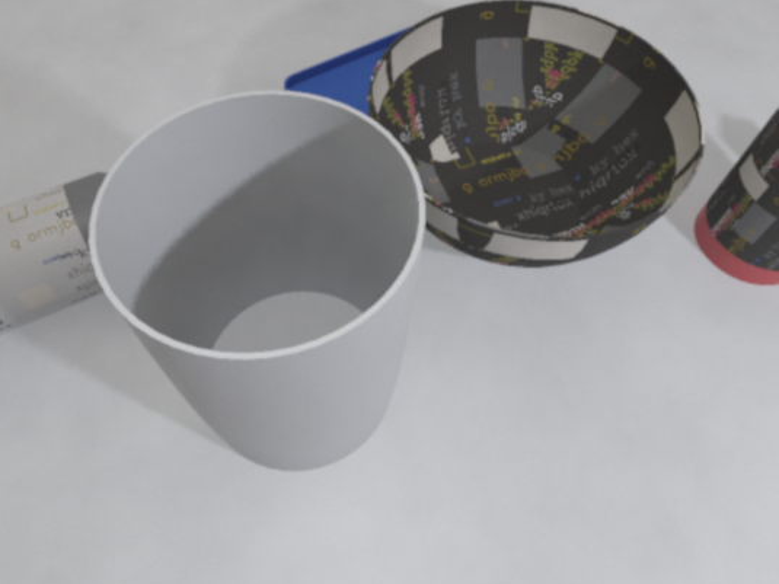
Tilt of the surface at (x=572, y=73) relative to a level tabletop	65°
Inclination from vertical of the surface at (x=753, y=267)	1°
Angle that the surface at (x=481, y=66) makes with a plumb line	26°
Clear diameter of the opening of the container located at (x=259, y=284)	10.0 cm
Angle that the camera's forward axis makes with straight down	30°
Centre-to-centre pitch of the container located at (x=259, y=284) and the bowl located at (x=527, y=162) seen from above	16.1 cm
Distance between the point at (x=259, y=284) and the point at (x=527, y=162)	18.2 cm
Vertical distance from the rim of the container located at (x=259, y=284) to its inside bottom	13.3 cm
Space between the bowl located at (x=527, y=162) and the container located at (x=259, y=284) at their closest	2.8 cm
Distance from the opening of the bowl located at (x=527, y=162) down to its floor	7.4 cm
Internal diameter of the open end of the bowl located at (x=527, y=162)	16.0 cm
